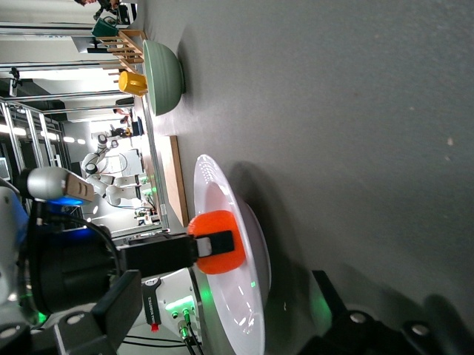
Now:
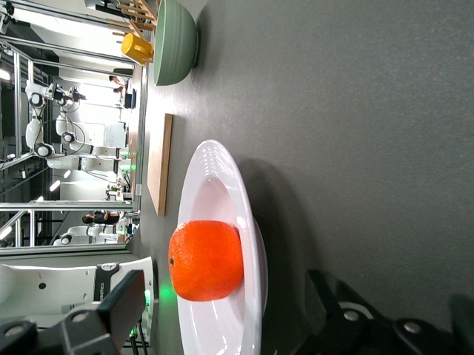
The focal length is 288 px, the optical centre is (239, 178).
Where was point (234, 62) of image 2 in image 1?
[211, 86]
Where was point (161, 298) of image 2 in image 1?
[203, 300]
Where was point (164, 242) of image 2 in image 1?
hidden
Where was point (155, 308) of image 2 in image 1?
[200, 311]
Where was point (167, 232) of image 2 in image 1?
hidden
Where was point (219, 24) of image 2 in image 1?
[194, 55]
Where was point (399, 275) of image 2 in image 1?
[333, 221]
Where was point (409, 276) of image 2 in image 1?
[337, 221]
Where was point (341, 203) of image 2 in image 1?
[296, 182]
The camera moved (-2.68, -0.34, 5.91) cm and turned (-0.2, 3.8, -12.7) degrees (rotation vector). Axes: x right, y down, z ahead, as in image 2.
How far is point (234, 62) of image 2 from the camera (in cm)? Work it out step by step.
Same point in image 1: (211, 86)
Lens distortion: small
With the camera's turn undone = (211, 86) rotated by (0.2, -3.8, 12.7) degrees = (213, 78)
Disparity in x = 213 - 234 = -21 px
Pixels from centre = 213 - 239 = -26 px
Depth = (focal length * move right - pixels from centre * move ahead) / disparity = (288 * (-2.68) - (-26) * 5.91) / (-21) = (-771.84 - (-153.66)) / (-21) = -618.18 / (-21) = 29.4 cm
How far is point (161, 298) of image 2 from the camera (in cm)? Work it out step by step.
Same point in image 1: (203, 300)
Lens distortion: small
With the camera's turn undone = (203, 300) rotated by (0.2, -3.8, 12.7) degrees = (157, 287)
Disparity in y = 287 - 298 = -11 px
Pixels from centre = 287 - 178 = 109 px
Depth = (focal length * move down - pixels from centre * move ahead) / disparity = (288 * (-0.34) - 109 * 5.91) / (-11) = (-97.92 - 644.19) / (-11) = -742.11 / (-11) = 67.5 cm
